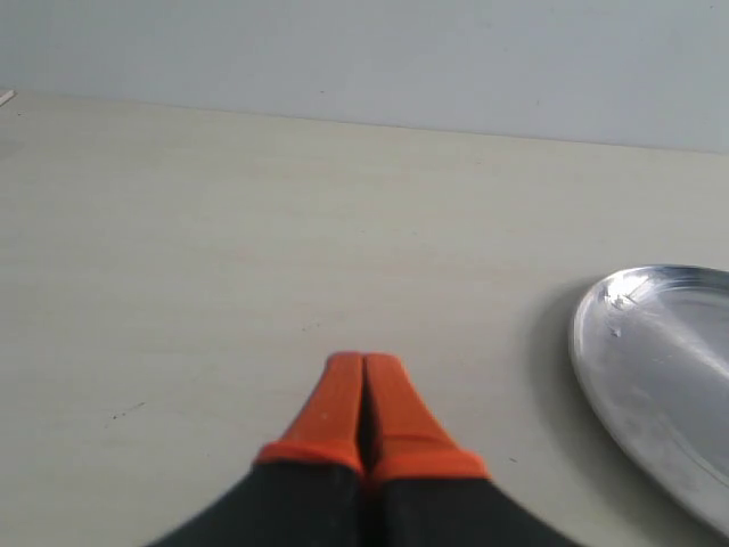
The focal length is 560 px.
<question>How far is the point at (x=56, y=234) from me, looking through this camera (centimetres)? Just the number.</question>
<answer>43.5</answer>
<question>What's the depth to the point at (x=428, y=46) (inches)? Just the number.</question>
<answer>24.0</answer>
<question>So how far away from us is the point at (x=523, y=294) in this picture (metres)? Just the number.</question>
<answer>0.427</answer>
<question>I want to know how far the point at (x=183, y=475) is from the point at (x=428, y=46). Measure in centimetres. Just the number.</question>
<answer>49.3</answer>
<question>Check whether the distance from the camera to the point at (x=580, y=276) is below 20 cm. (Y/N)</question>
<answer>N</answer>
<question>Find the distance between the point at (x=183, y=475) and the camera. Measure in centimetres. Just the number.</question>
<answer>28.3</answer>
